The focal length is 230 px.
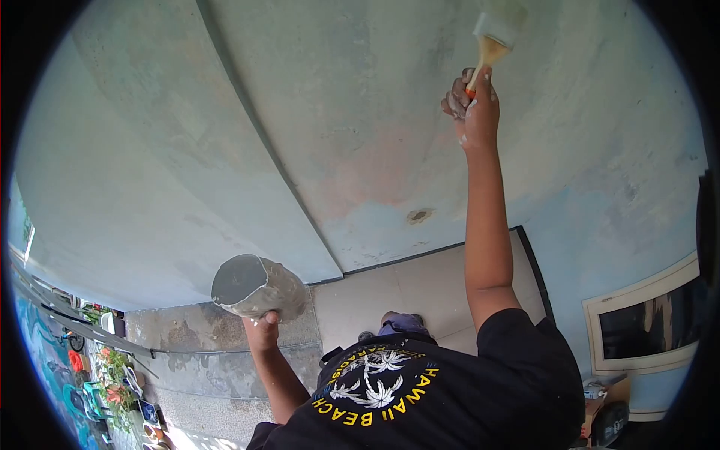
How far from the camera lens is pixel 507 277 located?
0.324 meters

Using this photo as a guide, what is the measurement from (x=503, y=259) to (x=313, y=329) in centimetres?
136.5

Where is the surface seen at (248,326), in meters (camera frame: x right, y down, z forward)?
(-0.176, 0.153, 0.303)

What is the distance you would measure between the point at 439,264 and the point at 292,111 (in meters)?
1.496

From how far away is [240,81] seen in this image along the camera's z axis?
28.8 cm

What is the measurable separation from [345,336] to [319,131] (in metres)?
1.293

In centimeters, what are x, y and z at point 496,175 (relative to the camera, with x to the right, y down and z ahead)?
(19.9, -7.7, 29.3)

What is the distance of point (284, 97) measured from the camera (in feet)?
1.145

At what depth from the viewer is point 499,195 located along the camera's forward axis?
306 millimetres

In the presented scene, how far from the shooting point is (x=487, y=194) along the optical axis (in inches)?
12.06

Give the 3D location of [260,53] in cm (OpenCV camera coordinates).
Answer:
(-15.9, -27.3, 25.8)

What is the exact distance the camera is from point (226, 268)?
26.7 cm

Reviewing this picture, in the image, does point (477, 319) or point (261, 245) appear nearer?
point (477, 319)

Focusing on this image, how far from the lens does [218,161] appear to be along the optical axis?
40.5cm

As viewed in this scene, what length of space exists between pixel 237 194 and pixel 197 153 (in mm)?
170

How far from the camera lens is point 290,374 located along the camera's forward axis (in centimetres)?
35.6

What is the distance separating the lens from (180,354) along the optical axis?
1.247m

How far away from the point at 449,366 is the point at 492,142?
0.302 meters

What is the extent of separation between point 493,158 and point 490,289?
207mm
